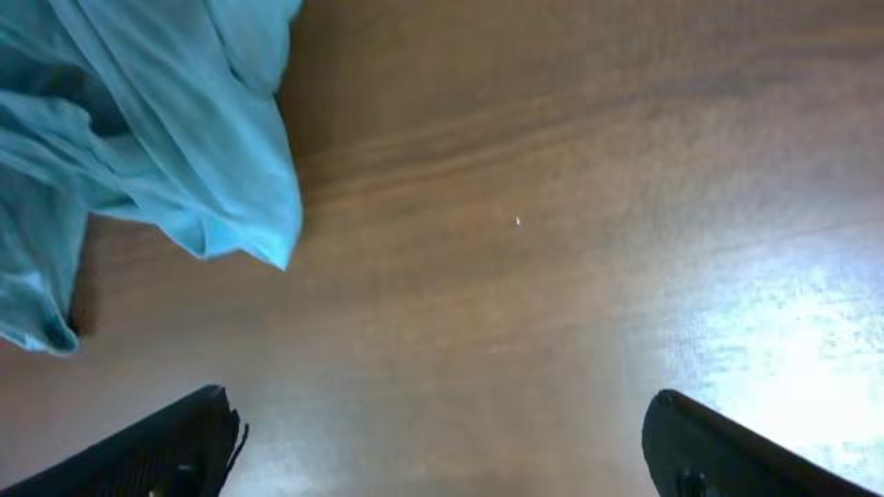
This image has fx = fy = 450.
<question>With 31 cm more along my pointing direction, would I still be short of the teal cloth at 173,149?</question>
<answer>no</answer>
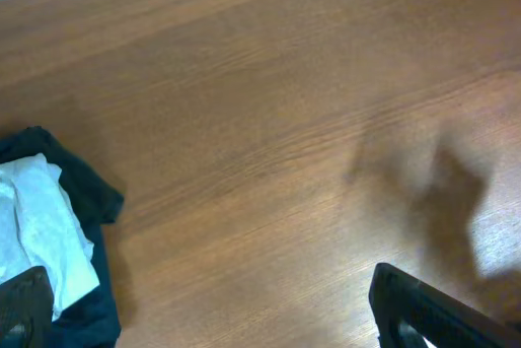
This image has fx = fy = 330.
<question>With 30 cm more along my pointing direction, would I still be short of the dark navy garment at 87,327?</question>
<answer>no</answer>
